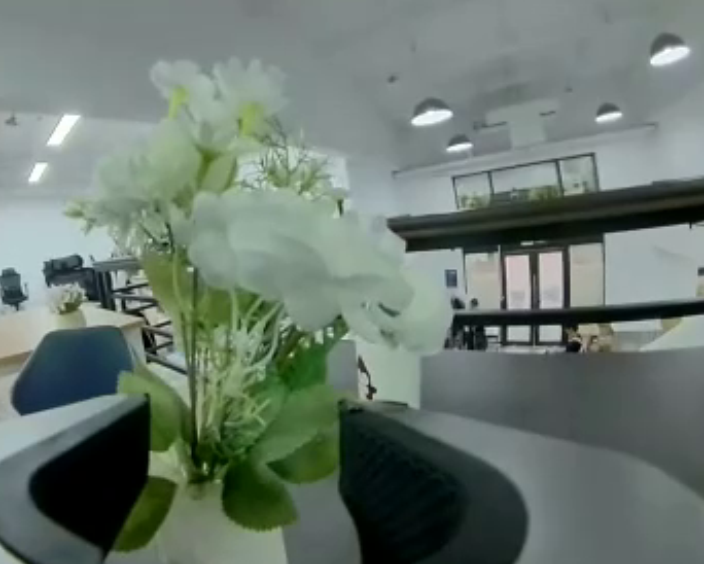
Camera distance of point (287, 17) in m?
2.84 metres
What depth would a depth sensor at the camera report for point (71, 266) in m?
2.14 metres
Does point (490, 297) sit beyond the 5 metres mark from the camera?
yes
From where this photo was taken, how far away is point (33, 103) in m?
1.12 metres
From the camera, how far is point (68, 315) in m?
0.87 metres
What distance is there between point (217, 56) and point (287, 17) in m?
1.14 metres
